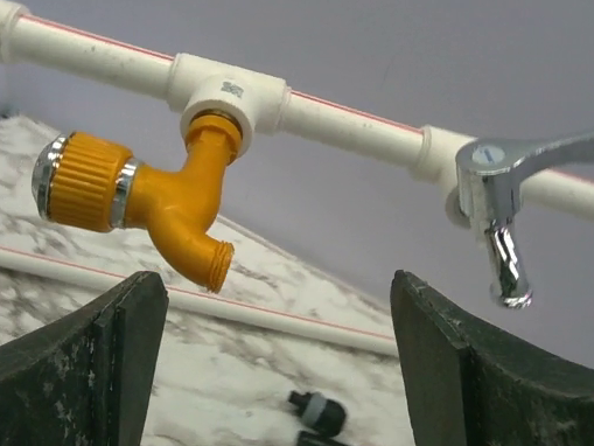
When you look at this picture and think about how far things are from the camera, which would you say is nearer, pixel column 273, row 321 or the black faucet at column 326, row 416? The black faucet at column 326, row 416.
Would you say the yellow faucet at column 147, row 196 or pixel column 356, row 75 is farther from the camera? Pixel column 356, row 75.
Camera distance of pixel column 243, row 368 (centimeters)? ~61.1 centimeters.
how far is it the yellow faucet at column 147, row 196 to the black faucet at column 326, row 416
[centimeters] ~42.8 centimeters.
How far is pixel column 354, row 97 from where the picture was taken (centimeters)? ~66.7 centimeters.
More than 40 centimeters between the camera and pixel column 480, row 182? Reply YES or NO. NO.
